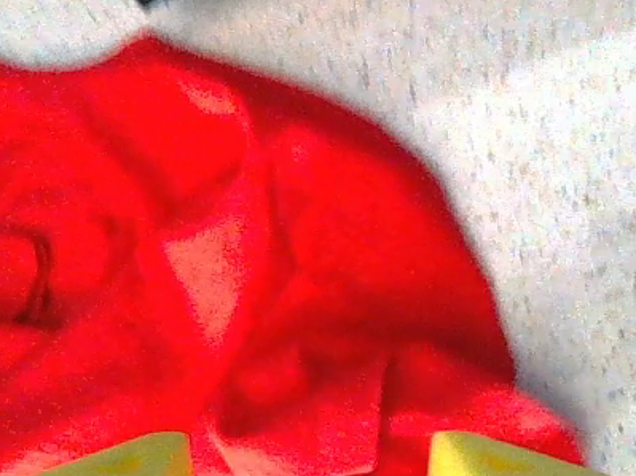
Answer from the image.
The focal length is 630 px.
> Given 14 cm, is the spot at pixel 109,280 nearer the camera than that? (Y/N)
N
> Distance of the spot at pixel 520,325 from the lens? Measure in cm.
Its depth is about 24.9 cm.
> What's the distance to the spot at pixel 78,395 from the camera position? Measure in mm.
Roughly 303 mm.
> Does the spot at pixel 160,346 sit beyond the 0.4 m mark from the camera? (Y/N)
N
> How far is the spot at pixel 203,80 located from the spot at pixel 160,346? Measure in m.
It comes to 0.129 m.
